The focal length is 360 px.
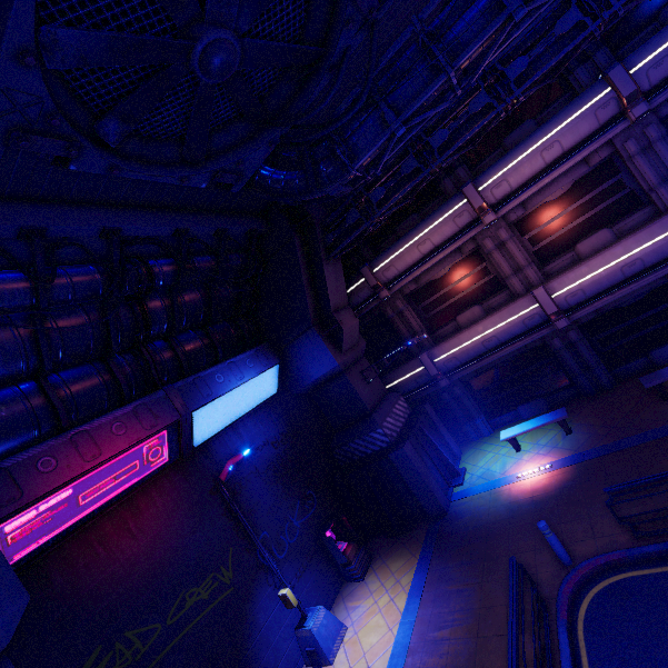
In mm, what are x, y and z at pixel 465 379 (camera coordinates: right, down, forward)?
(5908, 2055, 15831)

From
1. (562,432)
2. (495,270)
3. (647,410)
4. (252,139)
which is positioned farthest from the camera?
(495,270)

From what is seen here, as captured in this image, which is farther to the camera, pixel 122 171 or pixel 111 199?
pixel 111 199

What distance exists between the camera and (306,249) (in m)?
13.5

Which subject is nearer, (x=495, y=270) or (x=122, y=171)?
(x=122, y=171)

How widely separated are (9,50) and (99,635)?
10186 mm

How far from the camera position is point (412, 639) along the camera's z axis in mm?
8663

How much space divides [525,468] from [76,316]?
1409 centimetres

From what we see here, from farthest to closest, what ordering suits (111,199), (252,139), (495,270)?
(495,270) > (111,199) > (252,139)

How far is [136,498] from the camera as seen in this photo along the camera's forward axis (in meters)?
9.35

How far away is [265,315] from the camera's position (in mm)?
14400

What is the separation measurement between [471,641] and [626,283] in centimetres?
1184

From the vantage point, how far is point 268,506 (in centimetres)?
1195

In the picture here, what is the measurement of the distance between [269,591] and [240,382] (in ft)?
21.0

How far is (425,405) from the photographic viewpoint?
51.3ft

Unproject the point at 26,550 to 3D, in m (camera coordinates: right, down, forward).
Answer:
(-6.22, 4.39, 7.28)

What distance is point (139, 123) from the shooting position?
6.23m

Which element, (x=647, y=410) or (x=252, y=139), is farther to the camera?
(x=647, y=410)

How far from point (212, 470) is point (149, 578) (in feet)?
10.2

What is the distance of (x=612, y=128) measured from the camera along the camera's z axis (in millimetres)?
11115

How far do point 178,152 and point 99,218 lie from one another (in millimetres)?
2501

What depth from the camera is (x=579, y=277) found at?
12.2 meters

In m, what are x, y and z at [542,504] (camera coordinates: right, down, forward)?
(6.02, 4.89, 10.04)
